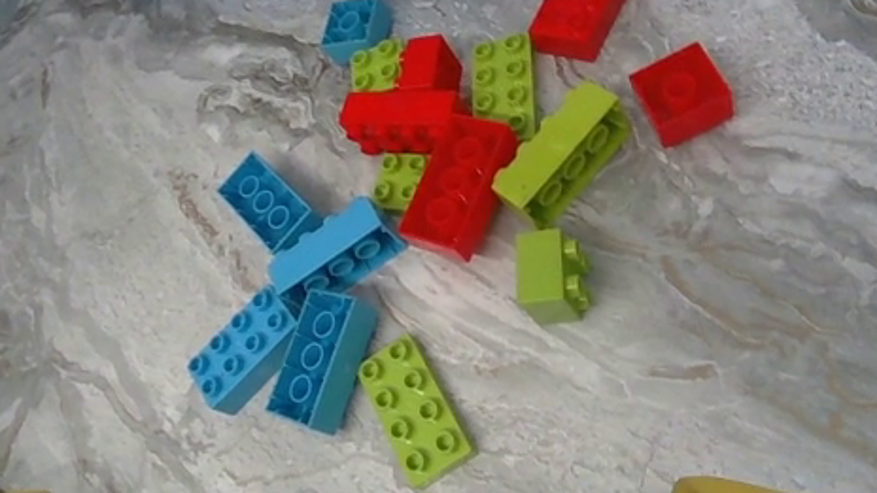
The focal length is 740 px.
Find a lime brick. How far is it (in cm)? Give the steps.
Pixel: (431, 442)
Edge pixels: (379, 352), (445, 471)
Size in pixels = sqrt((445 - 379)^2 + (471 - 352)^2) = 136 px
Actual size: about 6.3 cm
Distance = focal length * actual size / size in pixels = 740 * 6.3 / 136 = 34.3 cm
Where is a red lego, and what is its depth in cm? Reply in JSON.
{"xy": [573, 21], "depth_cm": 35.5}
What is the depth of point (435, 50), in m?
0.375
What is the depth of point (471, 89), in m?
0.393
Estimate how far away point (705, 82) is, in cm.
30.7
